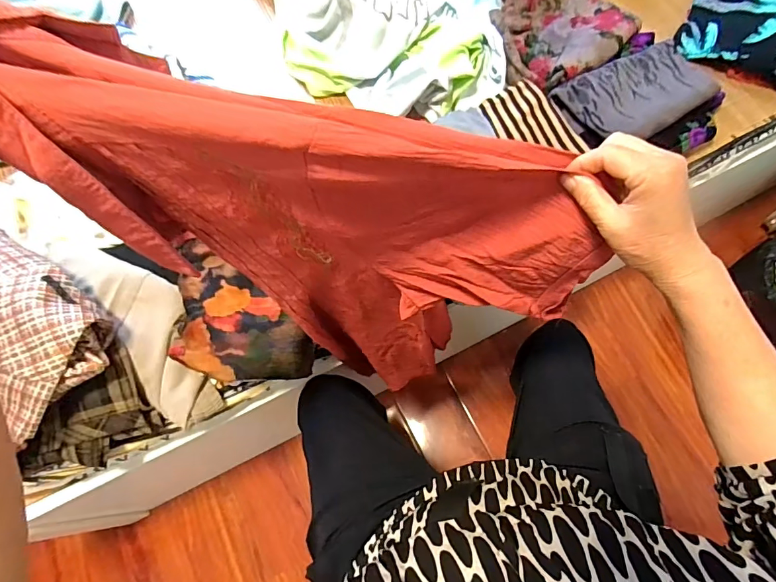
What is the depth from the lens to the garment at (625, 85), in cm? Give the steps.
Opposite edges: (582, 127), (700, 65)
True span across the view ≈ 23.2 cm
Span in the image = sqrt((700 - 582)^2 + (127 - 65)^2) = 133 px
Focal length ≈ 440 px
Depth = focal length * true span / span in the image = 440 * 23.2 / 133 = 76.8 cm
